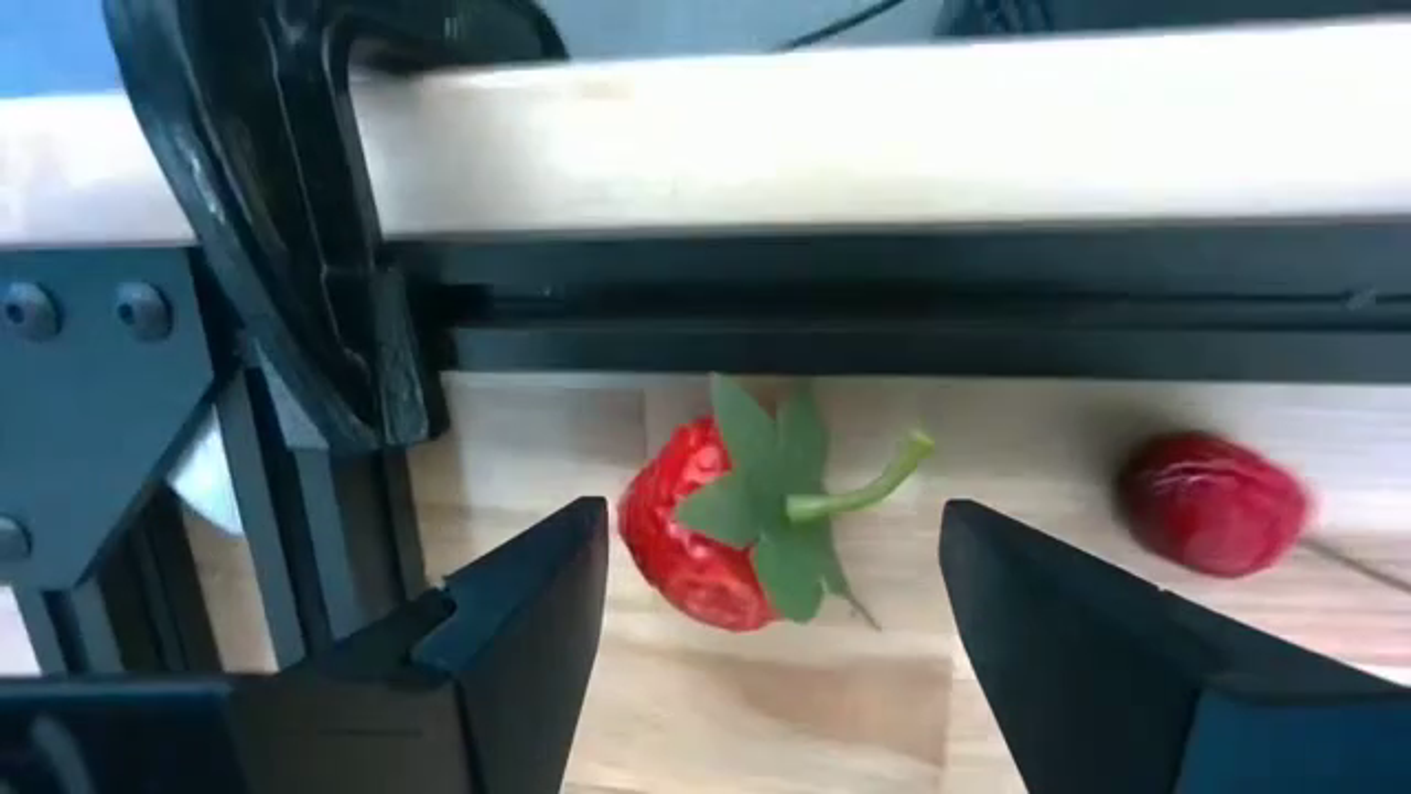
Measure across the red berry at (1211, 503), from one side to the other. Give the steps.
Physical size ≈ 2.0 cm
Edge pixels: (1186, 567), (1236, 442)
Size in the image = √((1236 − 1186)² + (567 − 442)²) = 135 px
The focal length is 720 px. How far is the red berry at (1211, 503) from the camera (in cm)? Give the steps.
Depth = focal length × physical size / size in the image = 720 × 2.0 / 135 = 10.7 cm
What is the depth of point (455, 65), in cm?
11.5
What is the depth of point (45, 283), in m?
0.11
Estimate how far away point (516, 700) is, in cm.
7.0
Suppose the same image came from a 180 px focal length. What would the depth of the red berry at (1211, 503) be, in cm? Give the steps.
Depth = focal length × physical size / size in the image = 180 × 2.0 / 135 = 2.7 cm
